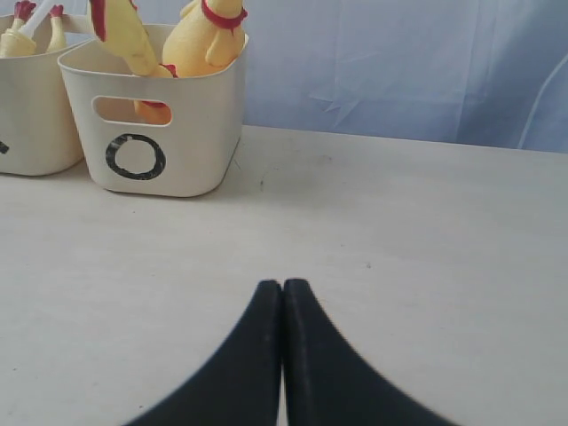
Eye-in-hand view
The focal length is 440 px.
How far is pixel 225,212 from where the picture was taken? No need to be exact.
19 in
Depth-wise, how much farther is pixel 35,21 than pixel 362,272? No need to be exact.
7 in
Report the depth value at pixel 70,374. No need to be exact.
12 in
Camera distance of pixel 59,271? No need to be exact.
16 in
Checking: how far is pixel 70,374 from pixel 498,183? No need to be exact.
21 in
